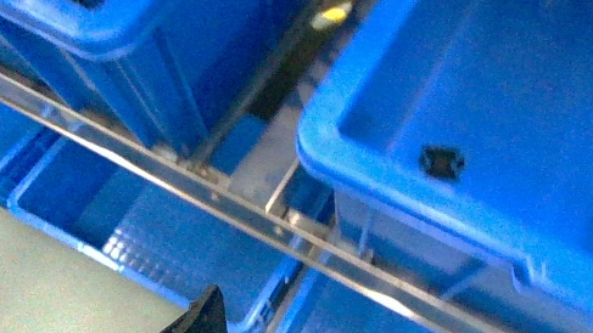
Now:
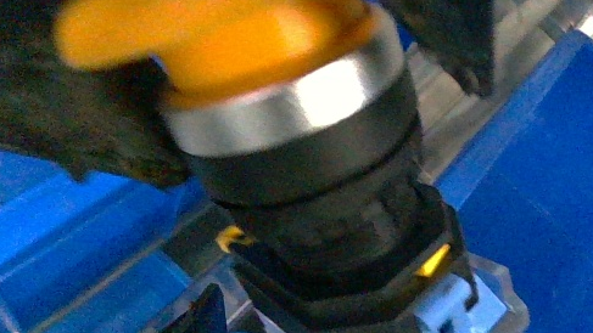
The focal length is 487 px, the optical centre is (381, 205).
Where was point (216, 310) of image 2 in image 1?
on the gripper
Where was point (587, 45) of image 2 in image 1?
out of view
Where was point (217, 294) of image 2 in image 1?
on the gripper
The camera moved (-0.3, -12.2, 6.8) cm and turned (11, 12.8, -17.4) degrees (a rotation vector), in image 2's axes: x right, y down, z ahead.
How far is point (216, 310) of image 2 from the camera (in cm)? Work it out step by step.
In image 1: it moves with the camera, so can't triangulate
Depth by eye ≈ 9.3 cm
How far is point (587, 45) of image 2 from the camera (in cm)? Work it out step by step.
In image 1: out of view, so can't triangulate
Depth by eye ≈ 42.6 cm
